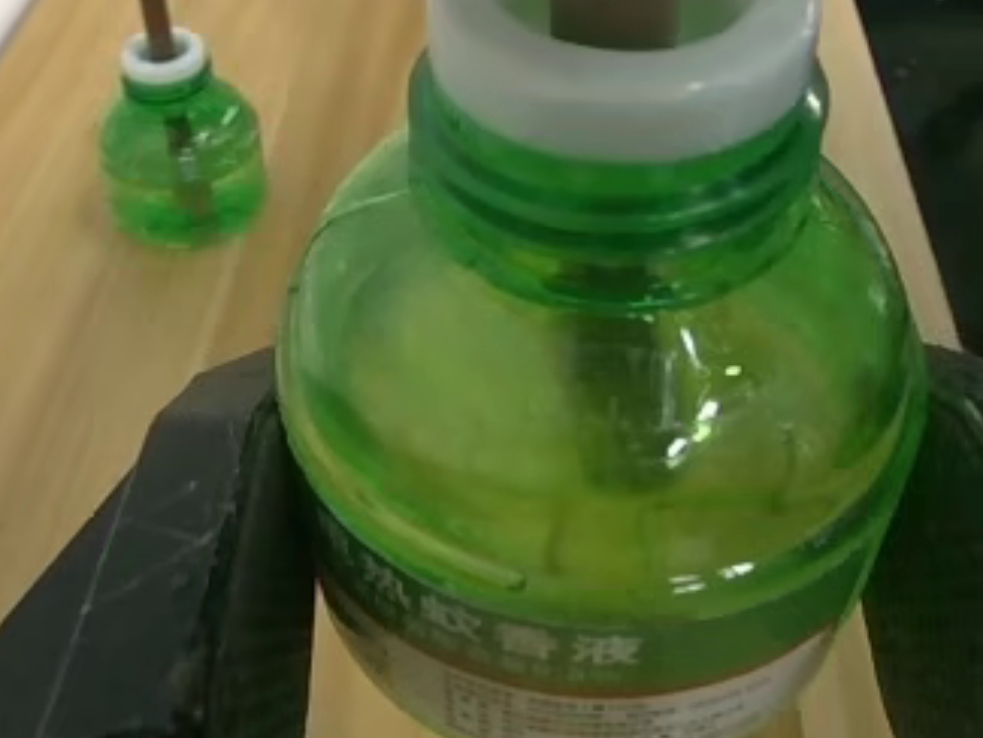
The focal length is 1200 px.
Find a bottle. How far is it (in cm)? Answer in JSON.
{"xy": [606, 358], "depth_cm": 6.9}
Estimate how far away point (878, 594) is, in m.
0.09
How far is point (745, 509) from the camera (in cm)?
7.0
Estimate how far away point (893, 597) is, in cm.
8.5
